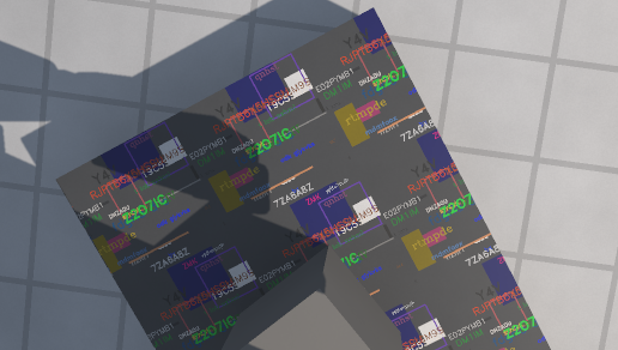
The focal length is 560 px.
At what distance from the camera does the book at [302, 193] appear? 23.1 cm
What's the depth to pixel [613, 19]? 23.6 cm
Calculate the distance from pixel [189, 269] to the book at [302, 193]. 5.7 cm
